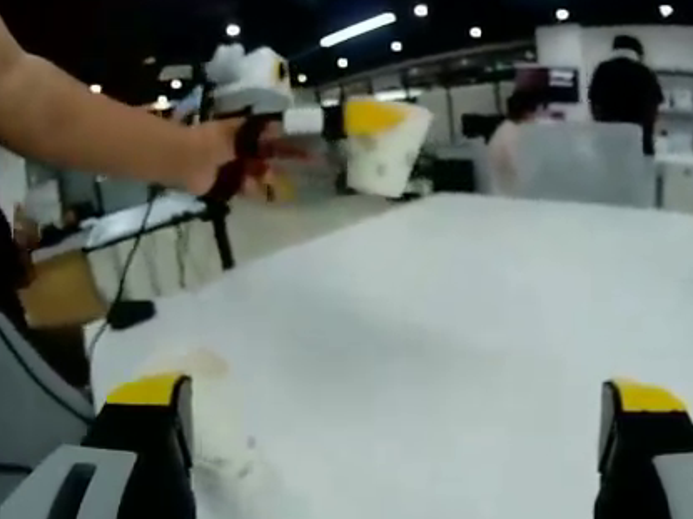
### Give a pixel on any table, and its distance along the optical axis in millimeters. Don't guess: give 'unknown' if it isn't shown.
(508,356), 351 millimetres

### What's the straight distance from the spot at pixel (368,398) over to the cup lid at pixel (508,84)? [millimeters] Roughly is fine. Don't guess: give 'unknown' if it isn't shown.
unknown

